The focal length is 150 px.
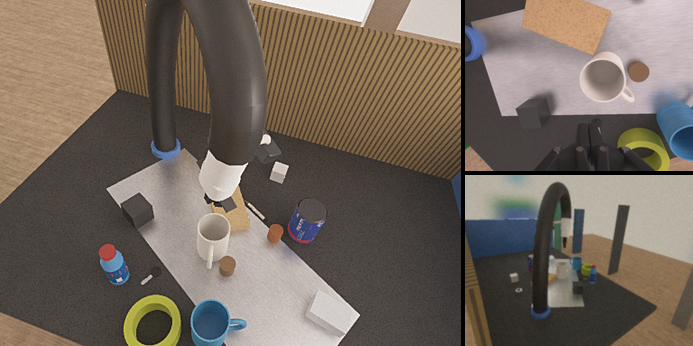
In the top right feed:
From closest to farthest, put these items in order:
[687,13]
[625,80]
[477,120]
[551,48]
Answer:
[625,80]
[687,13]
[551,48]
[477,120]

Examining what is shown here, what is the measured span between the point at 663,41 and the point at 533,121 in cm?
33.2

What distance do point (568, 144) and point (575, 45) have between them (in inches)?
10.99

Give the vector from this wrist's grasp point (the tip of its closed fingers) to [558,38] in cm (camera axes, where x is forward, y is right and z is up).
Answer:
(17.0, -4.9, 14.0)

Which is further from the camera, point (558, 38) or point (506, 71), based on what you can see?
point (506, 71)

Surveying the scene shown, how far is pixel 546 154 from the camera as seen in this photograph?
451mm

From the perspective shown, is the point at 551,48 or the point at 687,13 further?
the point at 551,48

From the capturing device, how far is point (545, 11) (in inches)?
11.47

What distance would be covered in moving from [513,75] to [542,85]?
8.5 centimetres

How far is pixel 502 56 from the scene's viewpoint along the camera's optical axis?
1.240ft

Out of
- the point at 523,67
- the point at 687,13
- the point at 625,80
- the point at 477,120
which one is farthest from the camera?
the point at 477,120

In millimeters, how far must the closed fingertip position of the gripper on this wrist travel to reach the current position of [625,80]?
122

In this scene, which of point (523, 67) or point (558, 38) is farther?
point (523, 67)

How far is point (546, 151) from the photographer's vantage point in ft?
1.467

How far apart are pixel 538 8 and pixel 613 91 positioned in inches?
8.71

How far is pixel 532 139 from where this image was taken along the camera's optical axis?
445 mm

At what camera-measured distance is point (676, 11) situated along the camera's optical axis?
0.264 m

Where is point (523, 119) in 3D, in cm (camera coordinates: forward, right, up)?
(35.5, -13.5, -8.4)

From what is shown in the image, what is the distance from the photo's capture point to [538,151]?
45.5cm

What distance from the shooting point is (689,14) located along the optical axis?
262mm

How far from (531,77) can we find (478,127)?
0.290 metres

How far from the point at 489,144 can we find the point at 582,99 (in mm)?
384

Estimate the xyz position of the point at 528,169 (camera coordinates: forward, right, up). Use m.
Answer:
(0.492, -0.172, -0.283)

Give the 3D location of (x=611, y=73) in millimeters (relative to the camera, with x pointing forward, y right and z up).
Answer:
(323, 71, 27)

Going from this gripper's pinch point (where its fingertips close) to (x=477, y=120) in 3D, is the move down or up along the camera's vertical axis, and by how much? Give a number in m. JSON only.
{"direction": "down", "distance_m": 0.071}

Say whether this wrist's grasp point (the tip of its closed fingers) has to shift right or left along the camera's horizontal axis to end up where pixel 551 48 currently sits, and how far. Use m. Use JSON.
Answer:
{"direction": "left", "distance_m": 0.072}

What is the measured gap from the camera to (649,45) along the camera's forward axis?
29.2cm
